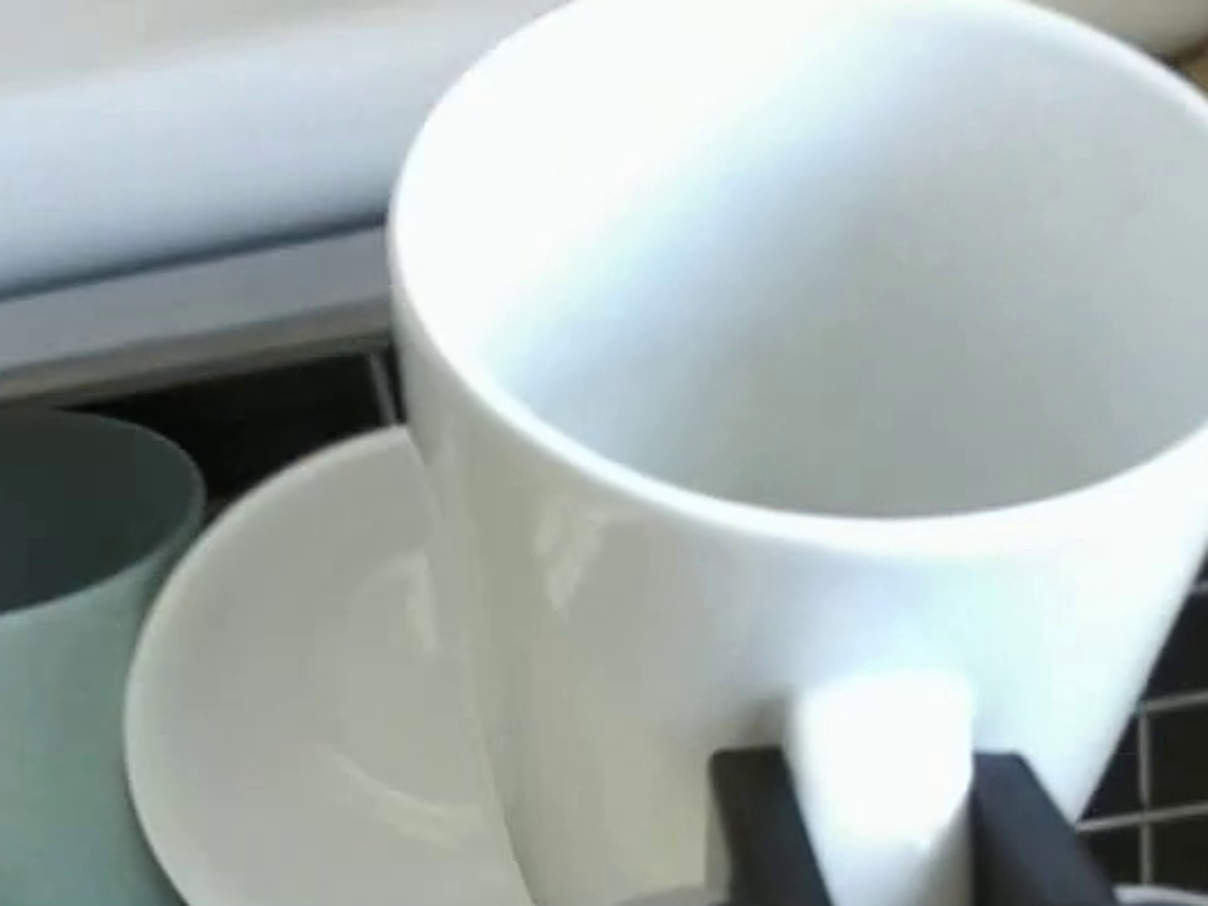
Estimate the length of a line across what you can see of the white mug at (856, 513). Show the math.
Real span ≈ 8.4 cm
Edges: (395, 320), (1161, 641)
Span in the image = √((1161 - 395)² + (641 - 320)²) = 831 px
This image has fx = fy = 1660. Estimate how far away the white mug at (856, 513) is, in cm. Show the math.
Distance from the camera = focal length × real span / span in the image = 1660 × 8.4 / 831 = 16.8 cm
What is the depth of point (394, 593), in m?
0.326
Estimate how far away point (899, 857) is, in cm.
15.7
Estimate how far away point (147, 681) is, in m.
0.310
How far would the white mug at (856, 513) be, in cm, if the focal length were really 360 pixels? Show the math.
Distance from the camera = focal length × real span / span in the image = 360 × 8.4 / 831 = 3.6 cm
